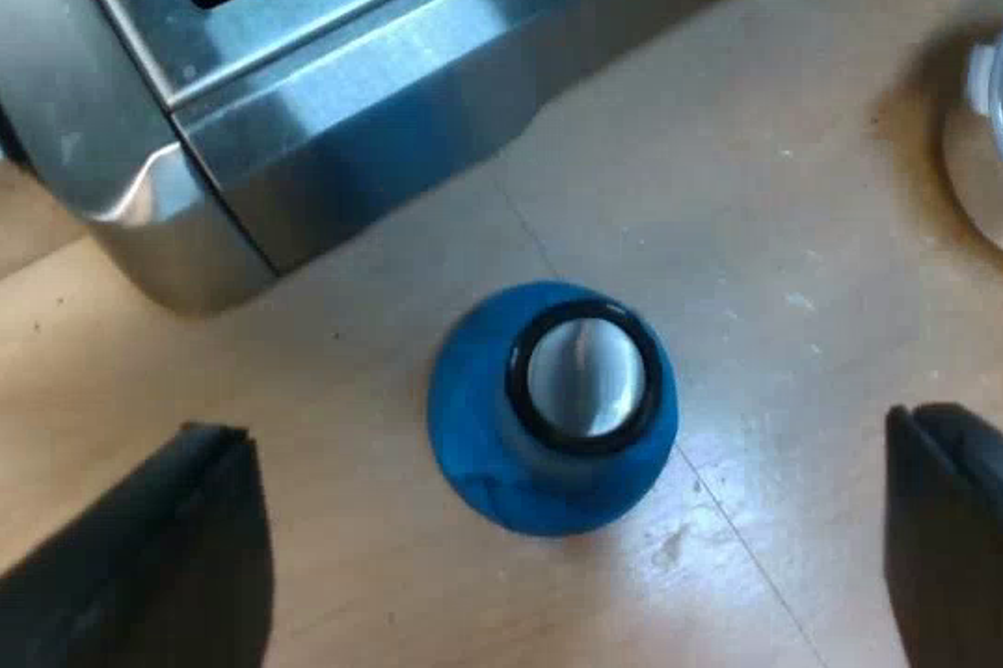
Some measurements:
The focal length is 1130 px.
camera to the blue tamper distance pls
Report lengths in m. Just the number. 0.168
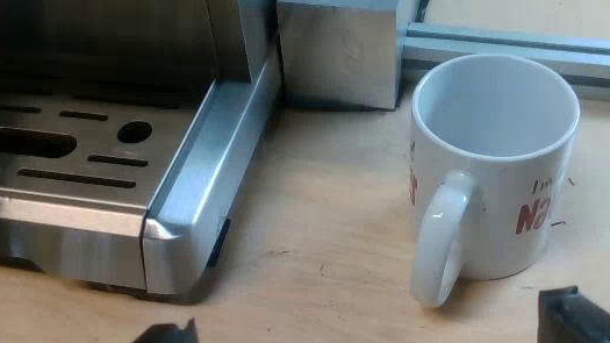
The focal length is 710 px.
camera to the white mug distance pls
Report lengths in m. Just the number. 0.397
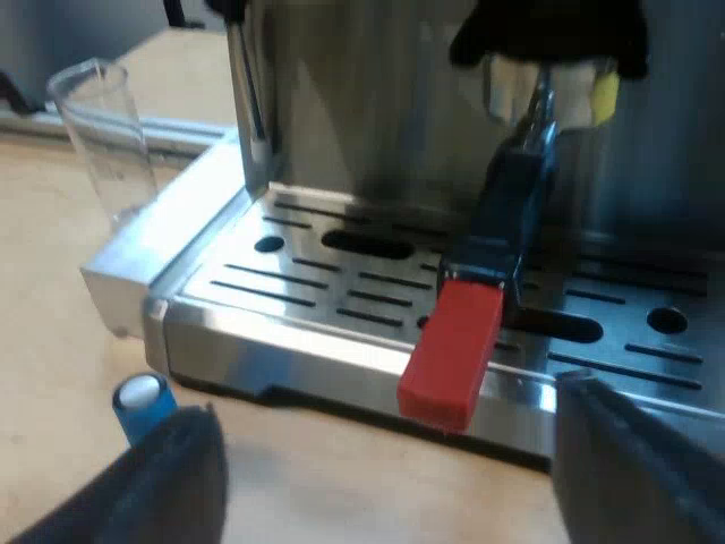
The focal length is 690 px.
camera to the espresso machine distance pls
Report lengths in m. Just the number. 0.396
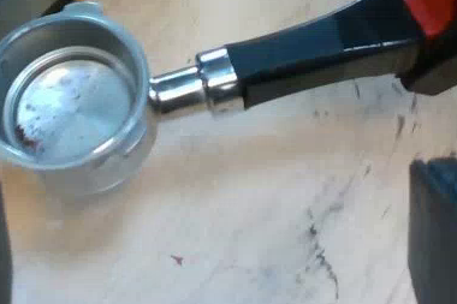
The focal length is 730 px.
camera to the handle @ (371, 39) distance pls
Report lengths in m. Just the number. 0.267
